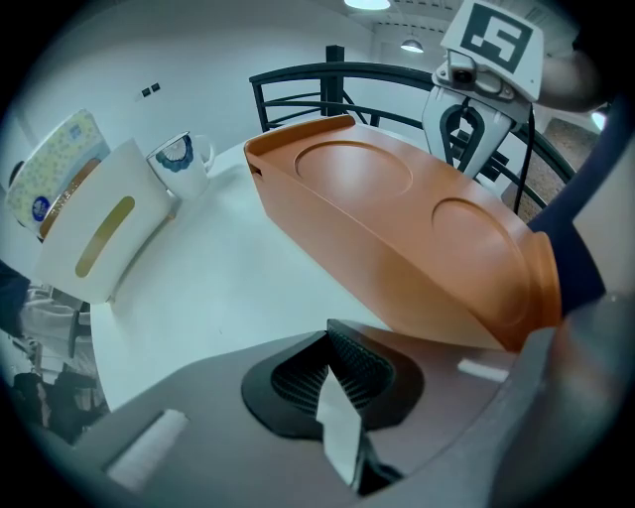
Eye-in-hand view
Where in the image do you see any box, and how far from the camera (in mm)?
(398, 217), 73 mm
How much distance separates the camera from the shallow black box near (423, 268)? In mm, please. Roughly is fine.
Not in view.
